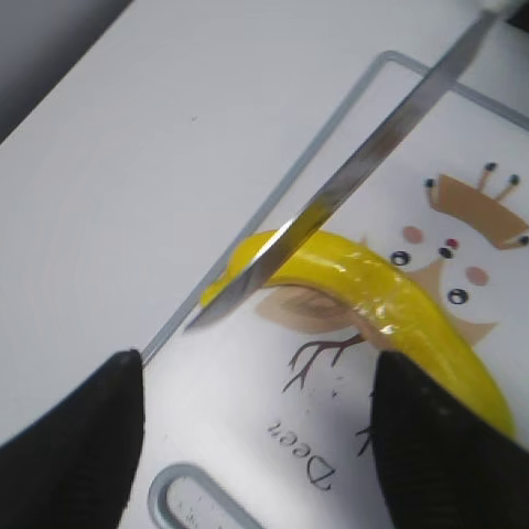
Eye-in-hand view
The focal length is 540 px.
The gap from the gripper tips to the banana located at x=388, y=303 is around 191 mm.
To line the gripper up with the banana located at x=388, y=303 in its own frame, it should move 73 mm right and 59 mm down.
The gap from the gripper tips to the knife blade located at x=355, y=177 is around 246 mm.
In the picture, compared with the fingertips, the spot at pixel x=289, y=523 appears lower.
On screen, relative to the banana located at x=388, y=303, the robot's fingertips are lower.
